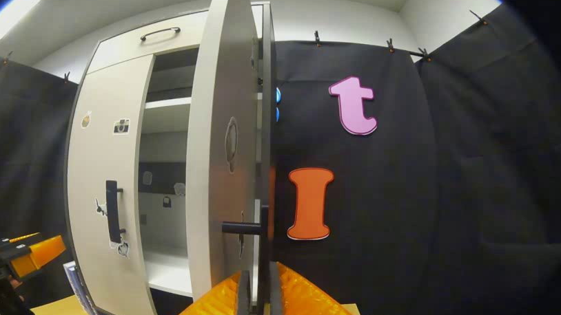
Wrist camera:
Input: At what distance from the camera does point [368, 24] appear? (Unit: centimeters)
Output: Maybe 133.0 centimeters.
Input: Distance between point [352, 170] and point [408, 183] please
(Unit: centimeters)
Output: I'd say 26.5 centimeters.
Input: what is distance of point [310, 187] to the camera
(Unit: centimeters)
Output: Around 89.2 centimeters.
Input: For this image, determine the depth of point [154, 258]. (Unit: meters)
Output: Somewhere near 0.514 meters.
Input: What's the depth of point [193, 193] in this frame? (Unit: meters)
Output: It's roughly 0.123 meters from the lens.
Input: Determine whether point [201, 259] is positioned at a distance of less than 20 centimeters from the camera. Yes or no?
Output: Yes
